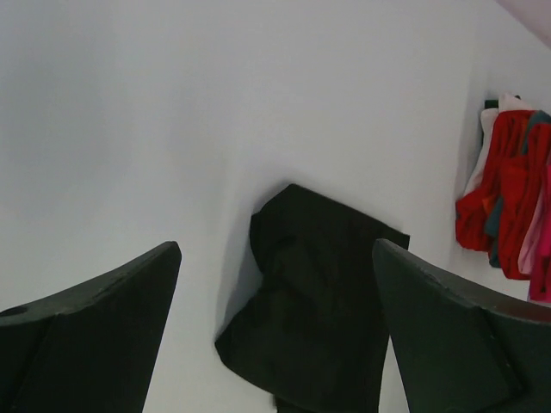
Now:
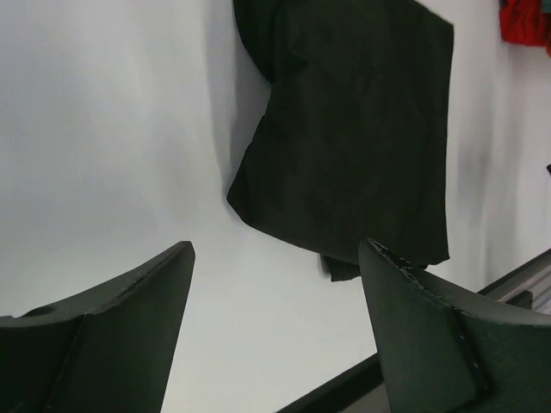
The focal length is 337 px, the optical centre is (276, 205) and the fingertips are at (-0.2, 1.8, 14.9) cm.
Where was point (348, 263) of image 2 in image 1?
[291, 404]
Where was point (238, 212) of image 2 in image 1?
[220, 354]
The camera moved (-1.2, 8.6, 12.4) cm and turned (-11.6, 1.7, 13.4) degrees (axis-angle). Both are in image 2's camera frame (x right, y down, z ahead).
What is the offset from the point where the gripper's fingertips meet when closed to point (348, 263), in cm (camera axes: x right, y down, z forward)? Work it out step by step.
Same point in image 1: (291, 404)
Lens distortion: too large to triangulate
Depth ≈ 27.7 cm
Right of the camera = (x - centre x) · depth / focal length = (348 - 276) · 27.7 / 337 = 5.9 cm
Down from the camera = (y - centre y) · depth / focal length = (263 - 205) · 27.7 / 337 = 4.8 cm
From the fingertips = (right, down, depth) - fingertips = (5.9, 4.8, 27.7) - (-0.2, 1.8, 14.9) = (6.1, 3.0, 12.8) cm
Between the fingers? no
